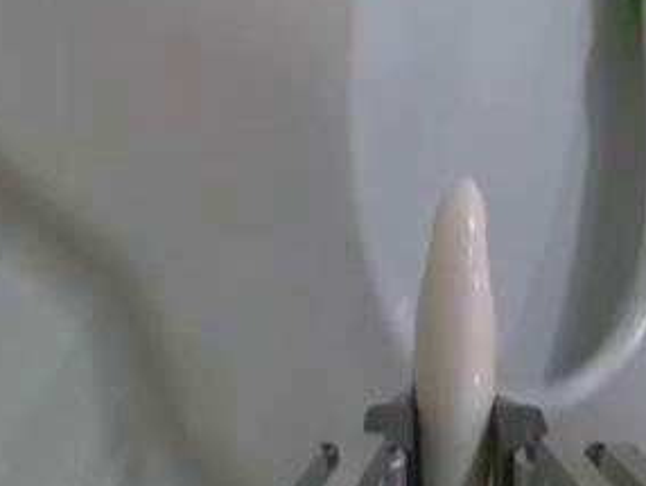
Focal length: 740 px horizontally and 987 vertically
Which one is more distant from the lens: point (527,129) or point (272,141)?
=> point (527,129)
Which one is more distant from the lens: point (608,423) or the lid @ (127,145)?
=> point (608,423)
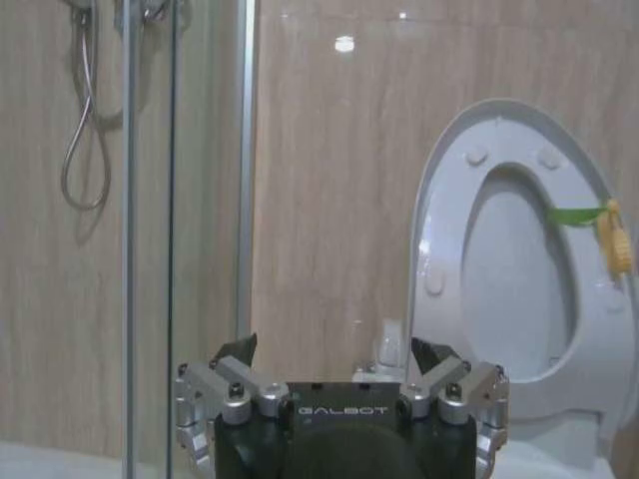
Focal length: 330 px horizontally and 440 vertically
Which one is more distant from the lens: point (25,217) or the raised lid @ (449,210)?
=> point (25,217)
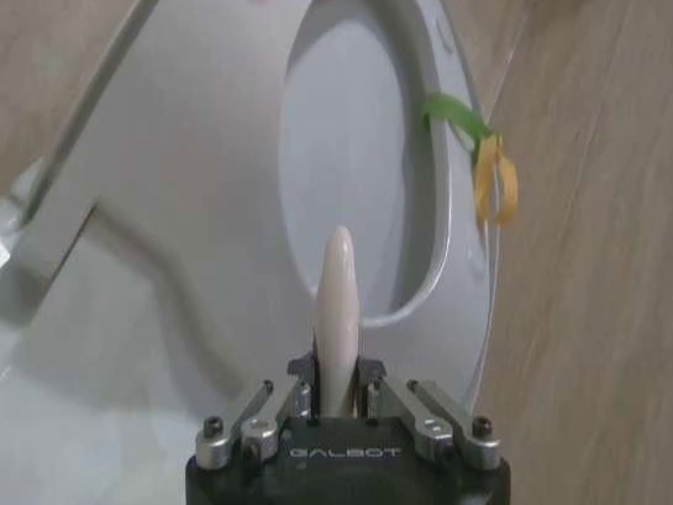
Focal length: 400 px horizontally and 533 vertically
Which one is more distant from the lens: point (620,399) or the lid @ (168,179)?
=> point (620,399)
